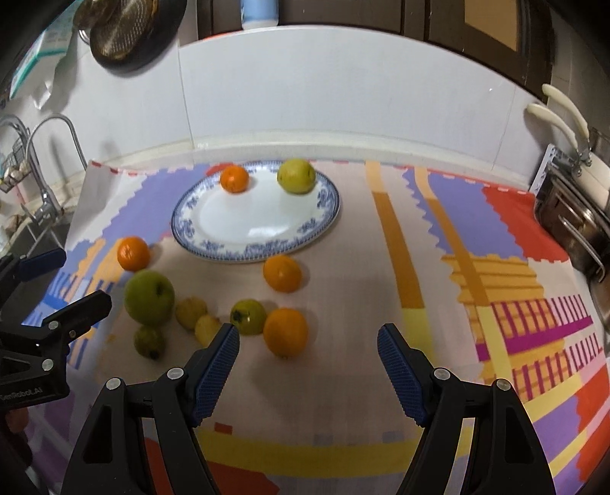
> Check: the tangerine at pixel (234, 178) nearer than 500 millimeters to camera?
yes
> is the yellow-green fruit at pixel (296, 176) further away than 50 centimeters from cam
no
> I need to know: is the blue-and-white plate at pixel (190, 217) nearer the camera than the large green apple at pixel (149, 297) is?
no
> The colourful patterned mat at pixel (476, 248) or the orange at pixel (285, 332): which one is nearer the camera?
the orange
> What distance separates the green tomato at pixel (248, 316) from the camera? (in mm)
161 millimeters
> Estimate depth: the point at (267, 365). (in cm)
15.9 centimeters
